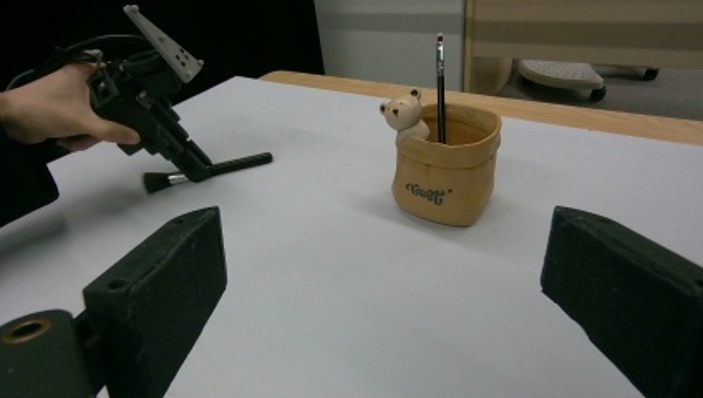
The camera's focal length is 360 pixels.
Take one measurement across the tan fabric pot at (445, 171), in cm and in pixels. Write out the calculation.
True span ≈ 9.7 cm
Edges: (436, 221), (456, 104)
Span in pixels = √((456 − 436)² + (221 − 104)²) = 119 px
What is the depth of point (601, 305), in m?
0.078
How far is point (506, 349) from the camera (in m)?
0.206
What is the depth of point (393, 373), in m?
0.205
